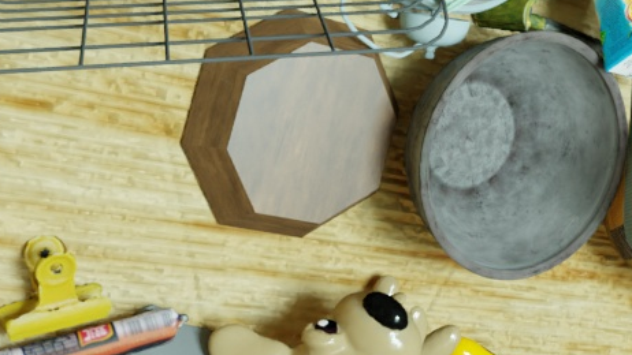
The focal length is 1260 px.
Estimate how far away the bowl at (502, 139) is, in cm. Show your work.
Opposite edges: (519, 32), (518, 279)
True size ~ 14.5 cm
Size in pixels = sqrt((519 - 518)**2 + (279 - 32)**2) = 247 px
Distance = focal length * true size / size in pixels = 1260 * 14.5 / 247 = 74.0 cm
